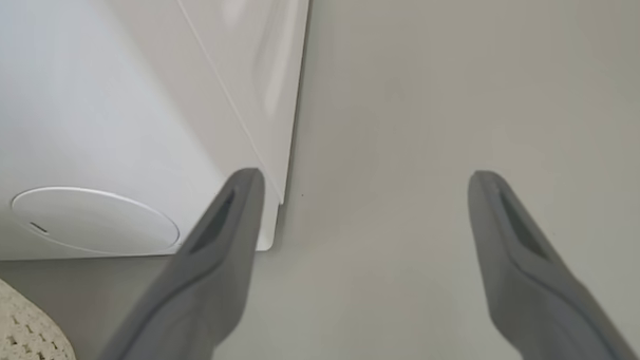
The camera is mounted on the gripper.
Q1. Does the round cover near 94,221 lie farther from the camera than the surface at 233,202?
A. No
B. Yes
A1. B

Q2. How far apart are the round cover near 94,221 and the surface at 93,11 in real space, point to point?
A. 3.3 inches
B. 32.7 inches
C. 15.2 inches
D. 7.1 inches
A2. D

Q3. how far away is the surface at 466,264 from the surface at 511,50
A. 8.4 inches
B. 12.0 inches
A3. A

